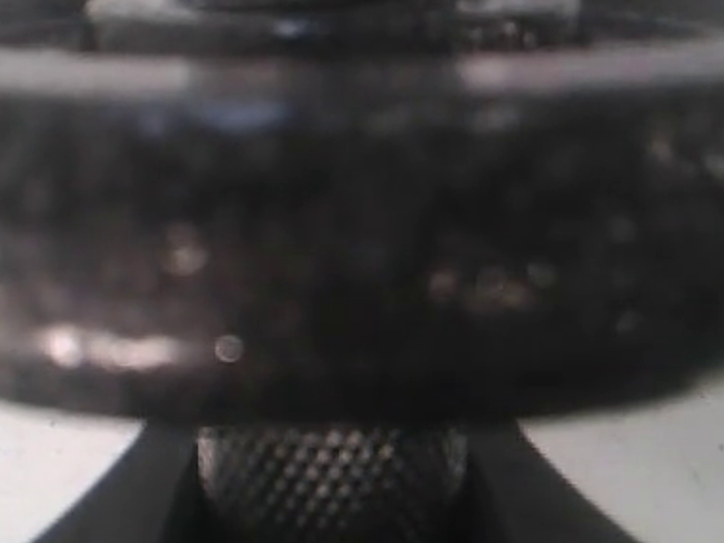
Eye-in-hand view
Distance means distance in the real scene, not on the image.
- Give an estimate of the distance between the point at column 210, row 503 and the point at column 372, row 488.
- Estimated: 1.5 centimetres.
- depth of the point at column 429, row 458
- I'd estimate 7.9 centimetres.
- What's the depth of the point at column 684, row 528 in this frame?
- Close to 17.5 centimetres.
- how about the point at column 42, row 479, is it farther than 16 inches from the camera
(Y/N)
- N.
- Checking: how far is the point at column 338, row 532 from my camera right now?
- The camera is 7.8 centimetres from the point at column 338, row 532.
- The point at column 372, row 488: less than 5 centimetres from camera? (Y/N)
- N.
